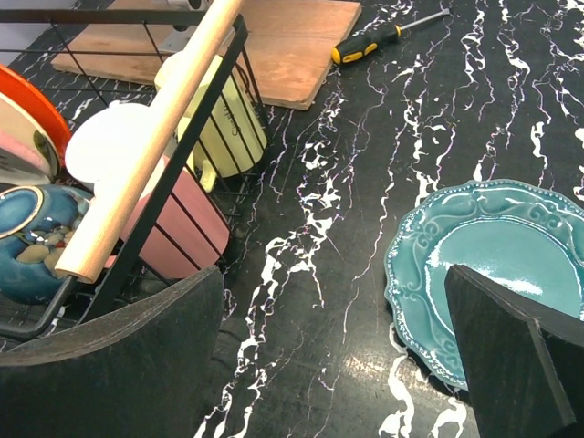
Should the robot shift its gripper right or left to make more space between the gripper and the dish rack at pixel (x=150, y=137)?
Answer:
Right
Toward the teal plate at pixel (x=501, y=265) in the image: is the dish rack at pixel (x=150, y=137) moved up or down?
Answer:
Down
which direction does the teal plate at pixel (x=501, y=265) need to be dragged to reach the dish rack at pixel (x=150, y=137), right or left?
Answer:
Left
